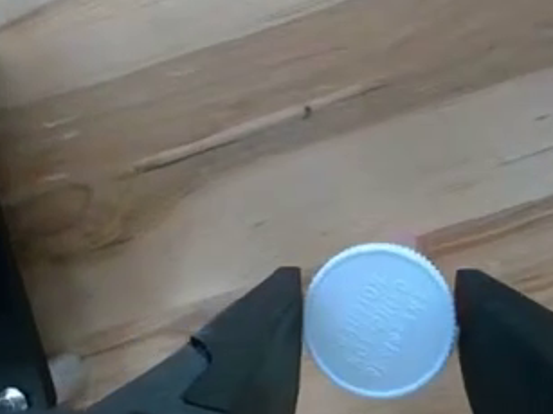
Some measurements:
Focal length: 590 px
The Euclidean distance from the spot at column 269, row 108 to the upright bottle at column 379, row 321 measures 8 cm.
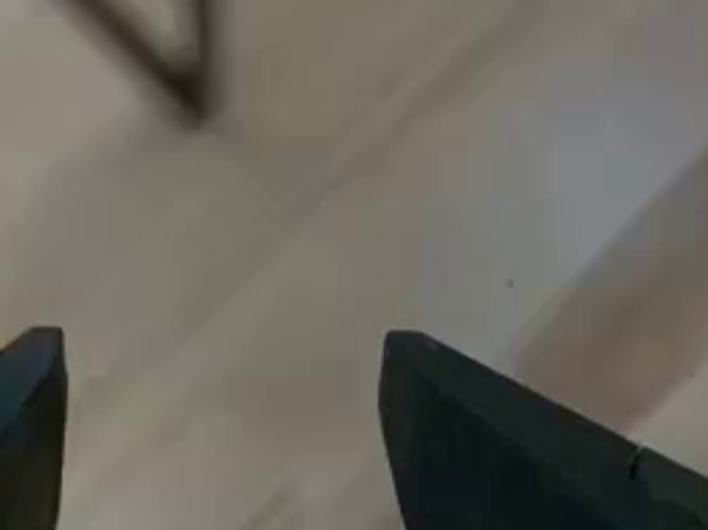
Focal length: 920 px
The Euclidean distance from the spot at column 540, row 511 to the spot at column 328, row 480 measures 21 cm.
